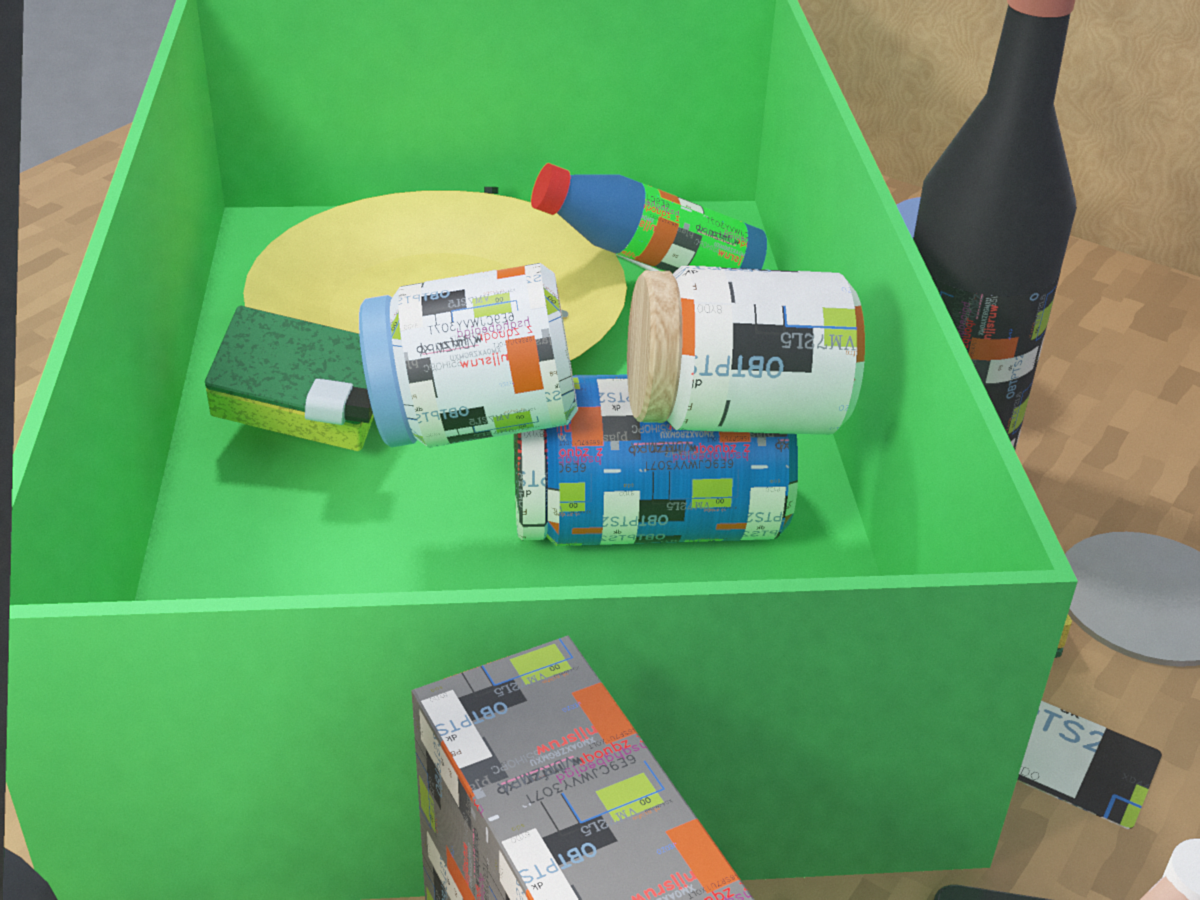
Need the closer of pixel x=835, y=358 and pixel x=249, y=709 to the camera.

pixel x=249, y=709

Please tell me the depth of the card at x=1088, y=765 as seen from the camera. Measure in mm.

707

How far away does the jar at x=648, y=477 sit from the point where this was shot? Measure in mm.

760

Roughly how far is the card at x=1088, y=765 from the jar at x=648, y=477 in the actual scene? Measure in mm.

249

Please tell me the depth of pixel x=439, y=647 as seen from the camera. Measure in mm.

550

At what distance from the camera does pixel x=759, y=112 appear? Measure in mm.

1080

